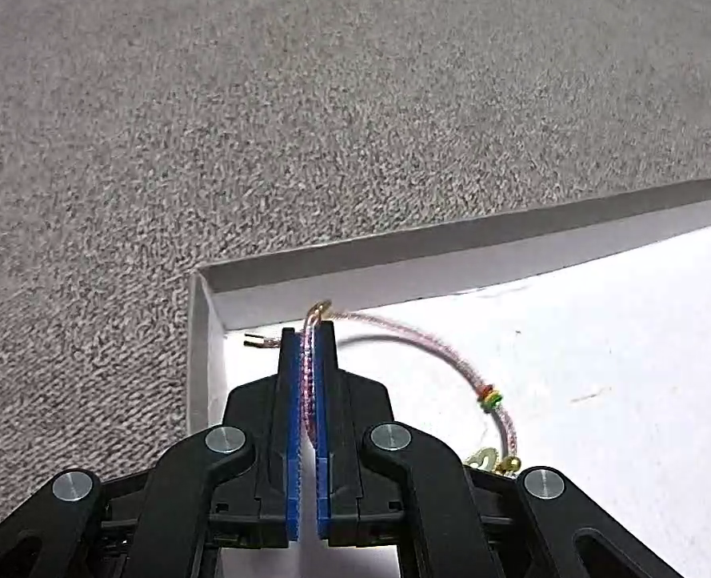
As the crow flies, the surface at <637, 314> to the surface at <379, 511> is 15.8 cm.
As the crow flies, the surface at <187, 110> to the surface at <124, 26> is 12.9 cm.
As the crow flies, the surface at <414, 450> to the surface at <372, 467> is 0.8 cm.
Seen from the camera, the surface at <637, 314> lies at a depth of 18.3 cm.
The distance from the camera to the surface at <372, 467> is 8.4 cm.
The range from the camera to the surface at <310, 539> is 13.3 cm.
